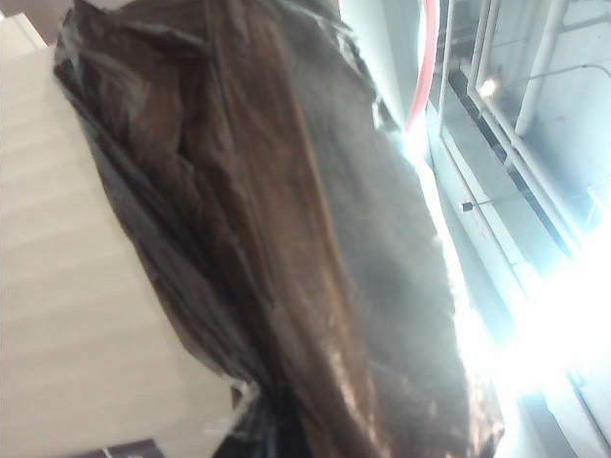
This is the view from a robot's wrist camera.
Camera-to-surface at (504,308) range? Around 497 centimetres
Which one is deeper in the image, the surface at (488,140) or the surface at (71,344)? The surface at (488,140)
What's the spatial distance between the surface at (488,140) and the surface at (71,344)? Around 553 centimetres
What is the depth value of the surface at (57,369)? Around 12 centimetres
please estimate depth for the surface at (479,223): Around 493 centimetres
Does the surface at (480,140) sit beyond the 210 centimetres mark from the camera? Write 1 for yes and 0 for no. 1
